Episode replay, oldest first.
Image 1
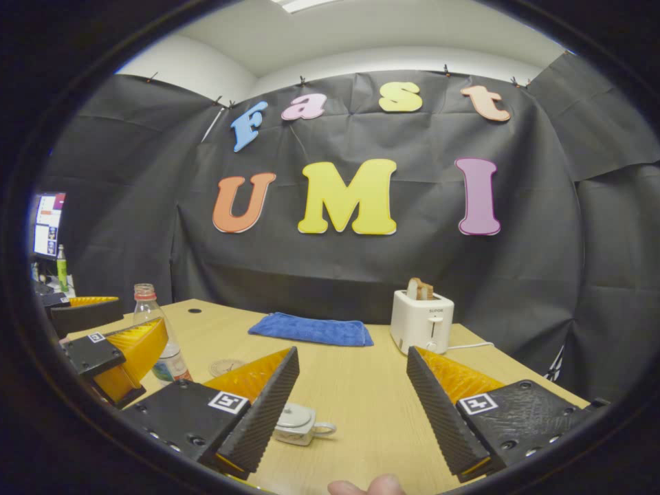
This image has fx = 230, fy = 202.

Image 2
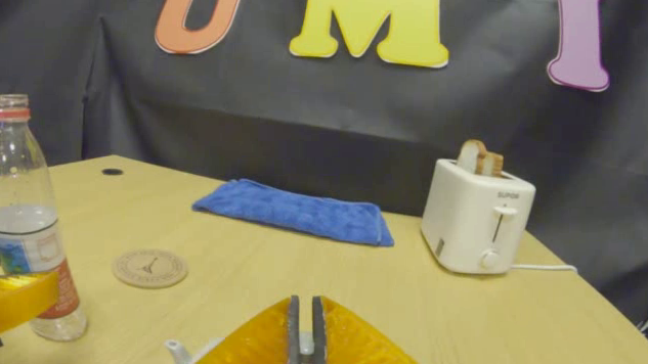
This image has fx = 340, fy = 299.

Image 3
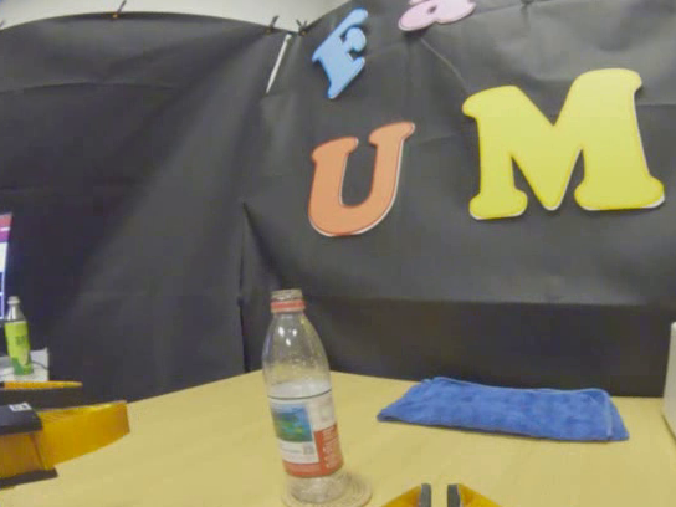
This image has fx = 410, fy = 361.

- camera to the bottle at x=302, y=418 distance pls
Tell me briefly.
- Around 308mm.
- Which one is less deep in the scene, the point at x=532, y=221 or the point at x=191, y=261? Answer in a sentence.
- The point at x=532, y=221 sits closer.
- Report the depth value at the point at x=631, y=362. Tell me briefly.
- 473mm, roughly.
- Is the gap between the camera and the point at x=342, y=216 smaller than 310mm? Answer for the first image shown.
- Nope
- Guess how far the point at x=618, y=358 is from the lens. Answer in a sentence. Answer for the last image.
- The camera is 490mm from the point at x=618, y=358.
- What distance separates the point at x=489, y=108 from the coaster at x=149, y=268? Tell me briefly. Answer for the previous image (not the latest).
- About 650mm, straight-line.
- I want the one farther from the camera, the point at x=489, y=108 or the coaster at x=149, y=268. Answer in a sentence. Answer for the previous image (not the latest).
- The point at x=489, y=108 is farther.
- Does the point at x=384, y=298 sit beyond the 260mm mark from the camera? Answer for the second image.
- Yep
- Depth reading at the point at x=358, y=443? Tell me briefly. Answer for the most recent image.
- Maybe 454mm.
